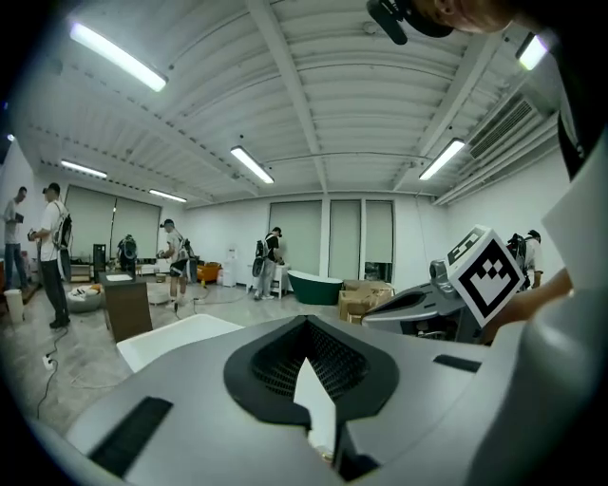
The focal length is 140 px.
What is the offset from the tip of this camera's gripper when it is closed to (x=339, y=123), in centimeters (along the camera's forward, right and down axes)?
(154.2, 50.4, -175.2)

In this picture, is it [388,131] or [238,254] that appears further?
[238,254]

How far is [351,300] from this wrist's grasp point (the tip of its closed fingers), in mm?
2240

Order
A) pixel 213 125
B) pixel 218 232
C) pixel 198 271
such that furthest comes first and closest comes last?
1. pixel 218 232
2. pixel 198 271
3. pixel 213 125

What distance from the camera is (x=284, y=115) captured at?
60.79 inches

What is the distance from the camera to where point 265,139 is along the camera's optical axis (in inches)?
79.24

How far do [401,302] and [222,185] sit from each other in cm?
463.0

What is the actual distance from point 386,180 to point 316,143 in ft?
6.950

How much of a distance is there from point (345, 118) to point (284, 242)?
3130 millimetres

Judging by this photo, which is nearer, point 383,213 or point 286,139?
point 286,139

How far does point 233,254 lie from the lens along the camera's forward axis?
4119 mm

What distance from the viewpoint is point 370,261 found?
133.97 inches

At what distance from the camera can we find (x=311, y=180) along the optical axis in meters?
3.458

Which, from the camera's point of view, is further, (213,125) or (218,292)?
(218,292)

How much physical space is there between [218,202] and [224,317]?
379.5 centimetres

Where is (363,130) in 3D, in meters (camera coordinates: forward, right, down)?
(1.714, 0.890, -1.684)

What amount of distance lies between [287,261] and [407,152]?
12.013 feet

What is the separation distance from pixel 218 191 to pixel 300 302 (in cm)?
411.5

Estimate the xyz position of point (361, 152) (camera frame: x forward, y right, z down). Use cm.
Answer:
(198.4, 93.0, -146.8)

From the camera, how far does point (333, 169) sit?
2886 mm

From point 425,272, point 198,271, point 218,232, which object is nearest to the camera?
point 425,272

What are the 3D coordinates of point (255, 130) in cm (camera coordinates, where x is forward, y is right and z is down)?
(179.7, -73.6, -173.2)

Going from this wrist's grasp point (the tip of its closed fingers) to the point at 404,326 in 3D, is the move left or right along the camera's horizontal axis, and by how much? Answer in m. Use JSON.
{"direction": "right", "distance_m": 0.110}

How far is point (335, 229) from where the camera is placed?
3.665 m

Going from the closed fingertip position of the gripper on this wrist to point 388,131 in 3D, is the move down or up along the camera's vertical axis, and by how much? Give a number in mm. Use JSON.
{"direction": "up", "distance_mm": 1723}

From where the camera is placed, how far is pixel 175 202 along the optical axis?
13.858ft

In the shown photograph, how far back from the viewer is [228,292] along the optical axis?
335.0cm
